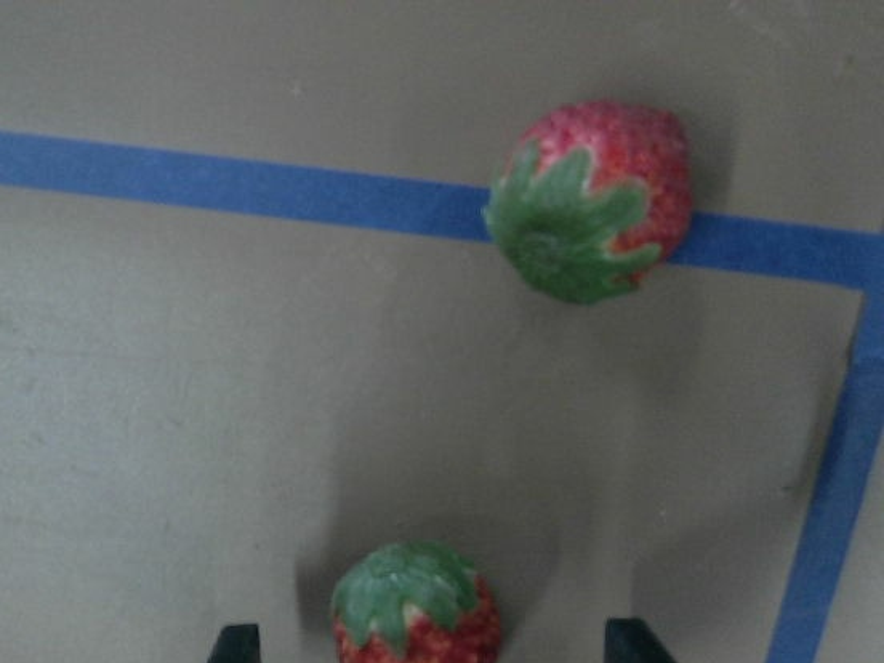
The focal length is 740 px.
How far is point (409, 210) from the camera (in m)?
0.140
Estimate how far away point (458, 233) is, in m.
0.140
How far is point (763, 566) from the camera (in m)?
0.151
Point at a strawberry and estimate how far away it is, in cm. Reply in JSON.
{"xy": [590, 200], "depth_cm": 10.9}
